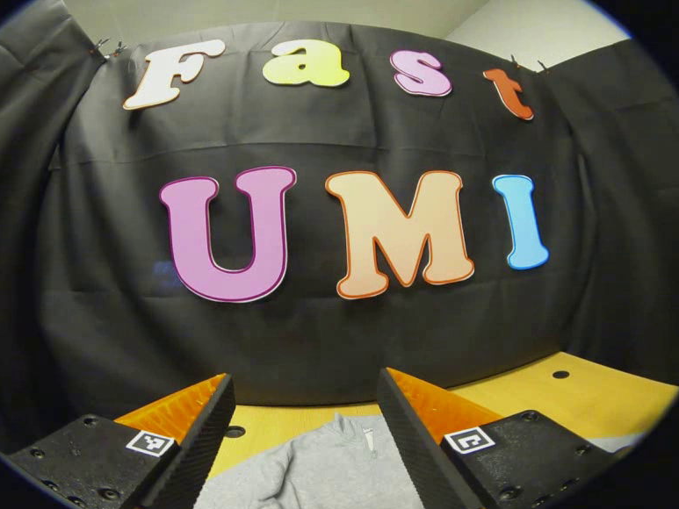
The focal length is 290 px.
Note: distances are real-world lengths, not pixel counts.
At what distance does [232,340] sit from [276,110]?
0.62 m

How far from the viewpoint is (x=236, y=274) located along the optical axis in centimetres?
55.4

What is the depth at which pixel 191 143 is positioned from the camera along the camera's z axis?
1.811 feet

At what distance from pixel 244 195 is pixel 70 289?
532 mm

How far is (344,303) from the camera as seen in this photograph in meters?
0.59

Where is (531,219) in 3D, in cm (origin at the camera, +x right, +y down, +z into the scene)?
(54.1, -10.4, 64.7)

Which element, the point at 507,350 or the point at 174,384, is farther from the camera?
the point at 507,350

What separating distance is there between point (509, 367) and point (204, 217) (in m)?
0.90

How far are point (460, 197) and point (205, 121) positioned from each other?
0.66m

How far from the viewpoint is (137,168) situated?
528 millimetres

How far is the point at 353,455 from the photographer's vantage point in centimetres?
39.7

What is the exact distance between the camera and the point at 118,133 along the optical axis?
516 millimetres

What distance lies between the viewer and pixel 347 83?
614 millimetres

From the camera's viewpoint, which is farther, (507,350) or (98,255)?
(507,350)

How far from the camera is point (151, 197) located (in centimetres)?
53.3

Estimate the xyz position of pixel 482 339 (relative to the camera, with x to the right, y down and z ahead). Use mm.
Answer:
(360, 235, 605)
